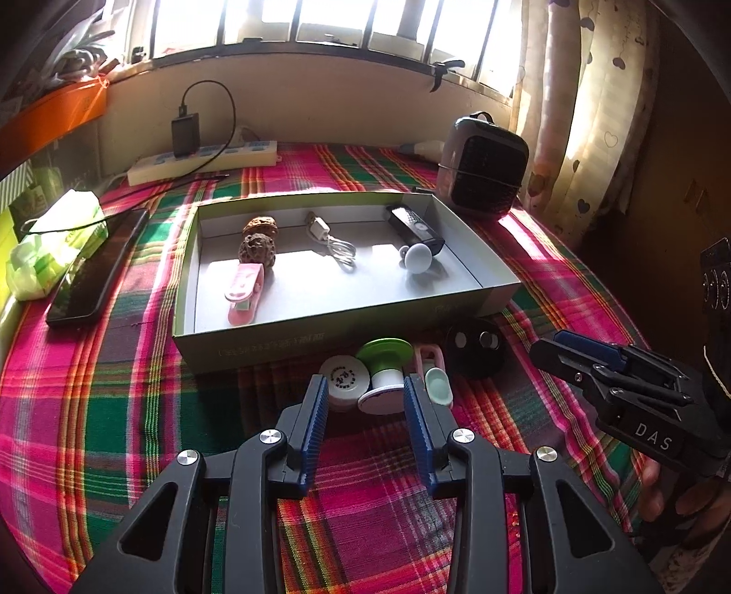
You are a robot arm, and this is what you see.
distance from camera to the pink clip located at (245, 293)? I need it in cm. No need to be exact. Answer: 16 cm
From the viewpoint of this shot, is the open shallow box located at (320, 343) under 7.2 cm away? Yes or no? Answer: no
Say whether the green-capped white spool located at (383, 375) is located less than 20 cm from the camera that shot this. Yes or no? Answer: yes
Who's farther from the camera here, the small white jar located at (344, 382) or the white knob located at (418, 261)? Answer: the white knob
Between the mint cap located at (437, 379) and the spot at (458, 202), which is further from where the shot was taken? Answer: the spot at (458, 202)
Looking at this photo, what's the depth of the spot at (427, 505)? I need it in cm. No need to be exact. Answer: 12 cm
